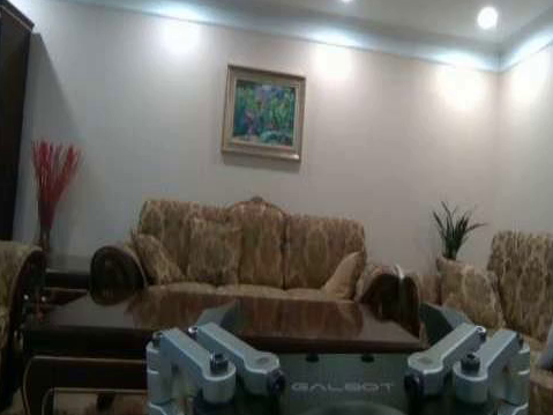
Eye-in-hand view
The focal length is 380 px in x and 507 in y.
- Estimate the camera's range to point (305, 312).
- 2162 millimetres
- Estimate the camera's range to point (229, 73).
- 3771 millimetres
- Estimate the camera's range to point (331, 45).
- 3867 millimetres
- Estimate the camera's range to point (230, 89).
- 3770 millimetres
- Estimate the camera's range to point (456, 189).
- 3904 millimetres
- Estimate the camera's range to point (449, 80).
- 3938 millimetres
